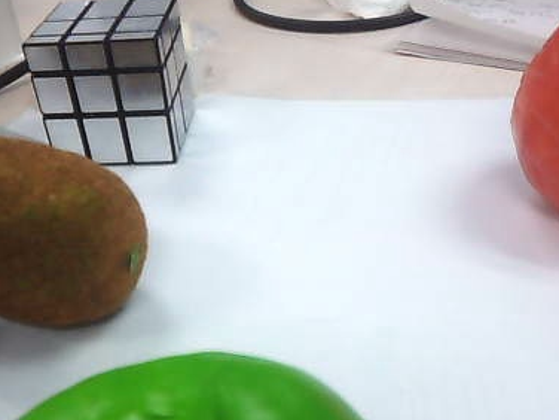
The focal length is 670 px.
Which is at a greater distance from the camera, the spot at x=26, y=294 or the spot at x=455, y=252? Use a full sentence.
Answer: Of the pair the spot at x=26, y=294 and the spot at x=455, y=252, the one farther out is the spot at x=455, y=252.
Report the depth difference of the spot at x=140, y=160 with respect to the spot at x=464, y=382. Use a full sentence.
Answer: The depth of the spot at x=140, y=160 exceeds that of the spot at x=464, y=382 by 115mm.
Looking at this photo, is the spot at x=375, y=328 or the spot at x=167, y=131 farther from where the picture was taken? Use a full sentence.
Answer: Of the spot at x=375, y=328 and the spot at x=167, y=131, the camera is farther from the spot at x=167, y=131.
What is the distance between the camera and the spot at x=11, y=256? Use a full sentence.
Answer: The z-distance from the camera to the spot at x=11, y=256 is 194mm.
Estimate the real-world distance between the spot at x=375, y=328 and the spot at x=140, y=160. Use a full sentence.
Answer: The spot at x=375, y=328 and the spot at x=140, y=160 sit about 147mm from each other.
